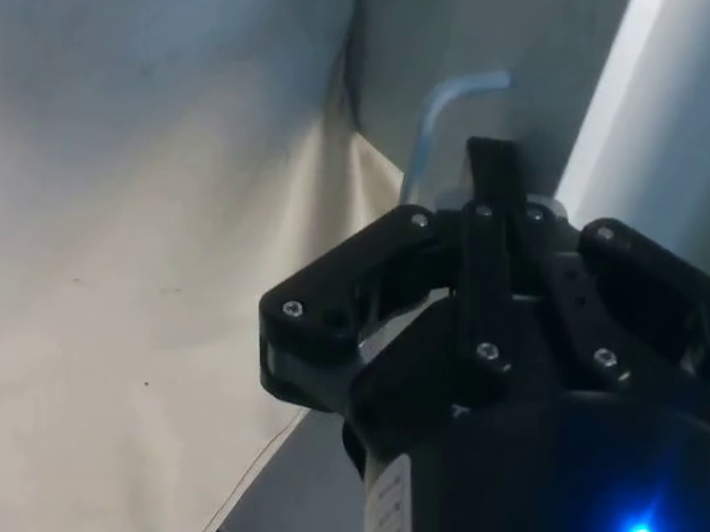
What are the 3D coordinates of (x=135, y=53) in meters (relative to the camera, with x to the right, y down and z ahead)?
(-0.121, -0.117, 0.454)

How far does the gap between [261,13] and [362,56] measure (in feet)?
0.282

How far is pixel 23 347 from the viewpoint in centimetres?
54.1

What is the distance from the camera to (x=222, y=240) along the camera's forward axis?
587mm

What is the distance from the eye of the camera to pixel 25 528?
663 millimetres

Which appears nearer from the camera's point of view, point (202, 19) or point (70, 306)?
point (202, 19)

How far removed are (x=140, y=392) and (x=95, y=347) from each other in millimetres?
78

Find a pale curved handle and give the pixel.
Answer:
[434, 103]

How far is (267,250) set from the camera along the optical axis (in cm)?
62.3

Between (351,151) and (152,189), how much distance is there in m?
0.153

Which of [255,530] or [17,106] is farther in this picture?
[255,530]

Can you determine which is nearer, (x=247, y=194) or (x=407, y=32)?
(x=407, y=32)

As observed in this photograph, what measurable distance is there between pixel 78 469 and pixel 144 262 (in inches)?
8.27

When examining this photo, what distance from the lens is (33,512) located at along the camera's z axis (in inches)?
25.85

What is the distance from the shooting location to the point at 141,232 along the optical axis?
539 mm

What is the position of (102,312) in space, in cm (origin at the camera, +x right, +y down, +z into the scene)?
(-17.5, 3.2, 56.4)

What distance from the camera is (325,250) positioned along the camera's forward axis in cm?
66.7

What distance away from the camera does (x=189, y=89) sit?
488 mm
